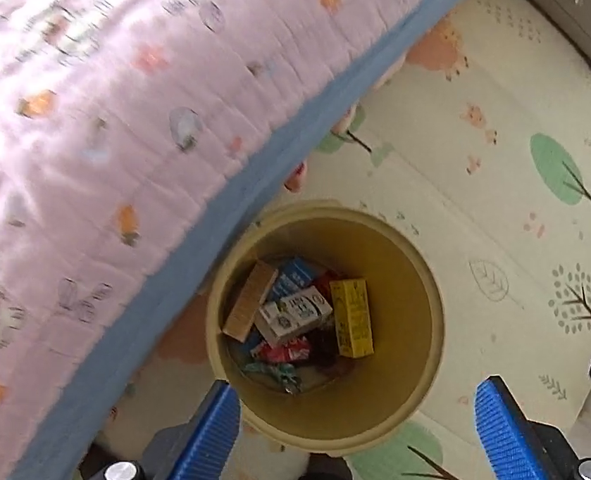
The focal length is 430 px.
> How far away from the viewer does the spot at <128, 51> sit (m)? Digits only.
0.214
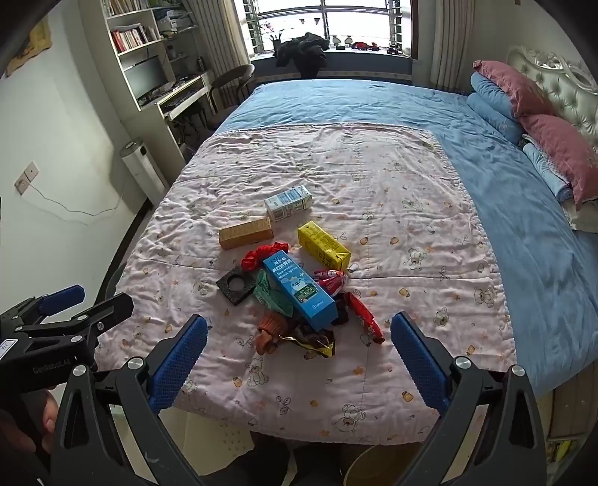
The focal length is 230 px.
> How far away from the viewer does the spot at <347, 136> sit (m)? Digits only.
0.775
